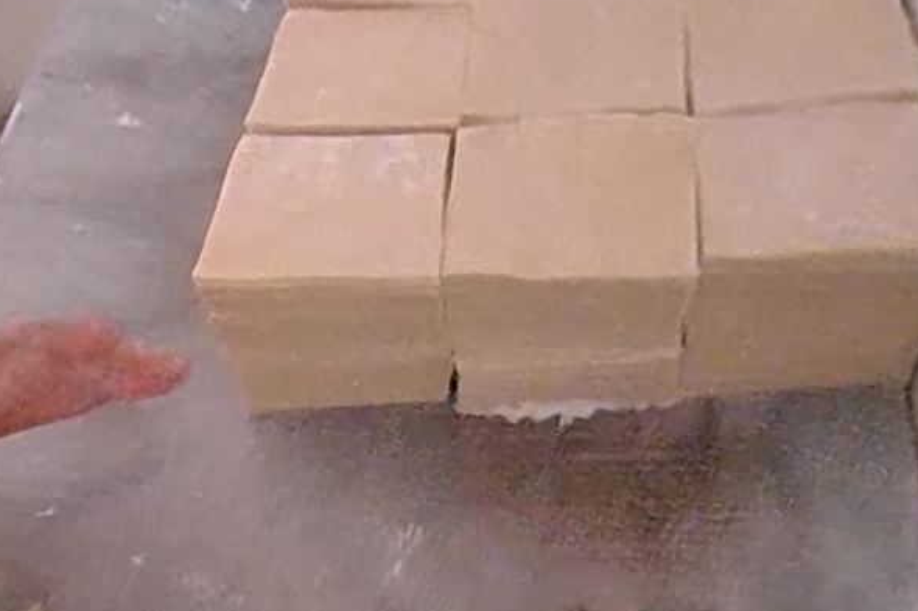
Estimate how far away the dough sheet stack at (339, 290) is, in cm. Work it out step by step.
Endpoints: (319, 135), (319, 410)
Actual size ~ 10.2 cm
Apparent size = 410 - 135 = 275 px
Focal length ~ 940 px
Depth = focal length * actual size / apparent size = 940 * 10.2 / 275 = 34.9 cm
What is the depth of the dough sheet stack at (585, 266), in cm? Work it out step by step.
Endpoints: (569, 117), (569, 415)
Actual size ~ 10.7 cm
Apparent size = 415 - 117 = 298 px
Depth = focal length * actual size / apparent size = 940 * 10.7 / 298 = 33.8 cm
